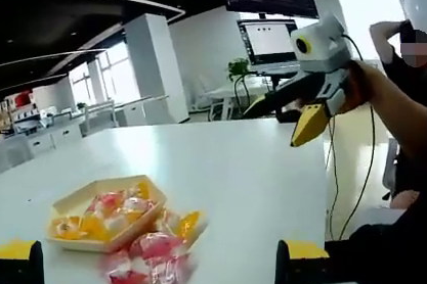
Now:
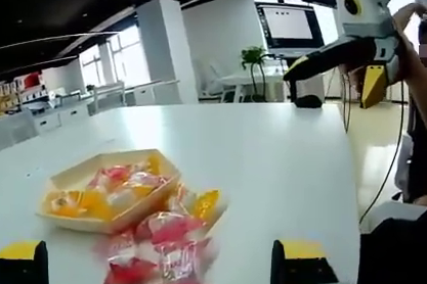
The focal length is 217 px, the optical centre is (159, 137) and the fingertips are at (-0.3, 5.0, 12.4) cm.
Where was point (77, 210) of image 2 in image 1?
[78, 234]
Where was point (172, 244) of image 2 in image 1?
[159, 259]
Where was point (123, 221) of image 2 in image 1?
[119, 241]
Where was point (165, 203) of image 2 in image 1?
[153, 225]
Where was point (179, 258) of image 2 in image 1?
[164, 270]
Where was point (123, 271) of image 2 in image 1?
[121, 281]
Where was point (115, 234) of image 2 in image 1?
[112, 252]
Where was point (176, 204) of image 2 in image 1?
[163, 225]
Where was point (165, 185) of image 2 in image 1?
[153, 209]
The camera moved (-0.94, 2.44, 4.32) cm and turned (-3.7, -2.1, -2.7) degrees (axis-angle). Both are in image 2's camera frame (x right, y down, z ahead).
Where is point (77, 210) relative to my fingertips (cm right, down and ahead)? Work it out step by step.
Match in image 1: (78, 234)
Lens distortion: too large to triangulate
Depth ≈ 24.5 cm
Right of the camera ≈ -10.2 cm
Down from the camera ≈ 9.1 cm
Offset = (right, down, depth) - fingertips = (-10.2, 9.1, 24.5) - (-0.3, 5.0, 12.4) = (-9.9, 4.1, 12.1) cm
If I closed now, would that point be between the fingertips? no
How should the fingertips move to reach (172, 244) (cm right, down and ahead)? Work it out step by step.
Match in image 1: (159, 259)
Lens distortion: too large to triangulate
Depth ≈ 16.6 cm
Right of the camera ≈ 1.1 cm
Down from the camera ≈ 9.0 cm
Offset = (right, down, depth) - fingertips = (1.1, 9.0, 16.6) - (-0.3, 5.0, 12.4) = (1.4, 4.0, 4.2) cm
If I closed now, would that point be between the fingertips? no
